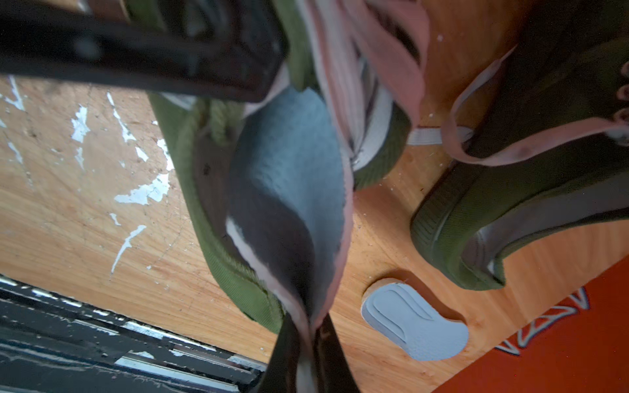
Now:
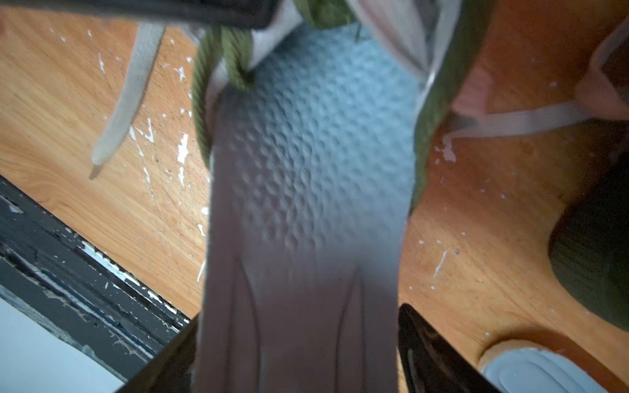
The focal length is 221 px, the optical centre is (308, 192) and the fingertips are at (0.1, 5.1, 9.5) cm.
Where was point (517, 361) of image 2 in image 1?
[384, 290]
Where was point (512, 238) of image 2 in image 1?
[392, 216]
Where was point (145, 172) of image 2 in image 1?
[13, 149]
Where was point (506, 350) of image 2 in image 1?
[379, 286]
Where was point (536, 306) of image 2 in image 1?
[398, 256]
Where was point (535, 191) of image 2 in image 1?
[409, 186]
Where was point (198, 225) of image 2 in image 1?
[110, 214]
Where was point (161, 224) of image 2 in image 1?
[49, 214]
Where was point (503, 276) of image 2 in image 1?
[383, 240]
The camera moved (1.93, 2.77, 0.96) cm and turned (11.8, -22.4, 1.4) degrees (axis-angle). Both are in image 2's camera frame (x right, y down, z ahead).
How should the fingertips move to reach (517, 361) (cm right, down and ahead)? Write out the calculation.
Same point in image 1: (384, 290)
Lens distortion: small
Corrected for the turn = (384, 290) rotated by (-11.8, 22.4, -1.4) degrees = (531, 388)
Shift in y = 388 − 361 = 27 px
Pixels from centre = 388 − 192 = 196 px
Depth = (focal length × move down − pixels from centre × move ahead) ÷ shift = (221 × 2.77 − 196 × 0.96) ÷ 27 = (612.17 − 188.16) ÷ 27 = 424.01 ÷ 27 = 15.7 cm
Right of the camera ≈ 14.9 cm
Down from the camera ≈ 11.2 cm
Offset = (right, down, depth) − fingertips = (14.9, 11.2, 15.7) − (0.1, 5.1, 9.5) = (14.8, 6.1, 6.2) cm
Between the fingers? no
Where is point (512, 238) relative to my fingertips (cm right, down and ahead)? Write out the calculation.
Same point in image 1: (392, 216)
Lens distortion: small
Corrected for the turn = (392, 216) rotated by (-11.8, 22.4, -1.4) degrees = (526, 275)
Shift in y = 275 − 238 = 37 px
Pixels from centre = 275 − 192 = 83 px
Depth = (focal length × move down − pixels from centre × move ahead) ÷ shift = (221 × 2.77 − 83 × 0.96) ÷ 37 = (612.17 − 79.68) ÷ 37 = 532.49 ÷ 37 = 14.4 cm
Right of the camera ≈ 13.4 cm
Down from the camera ≈ 2.8 cm
Offset = (right, down, depth) − fingertips = (13.4, 2.8, 14.4) − (0.1, 5.1, 9.5) = (13.3, -2.3, 4.9) cm
Between the fingers? no
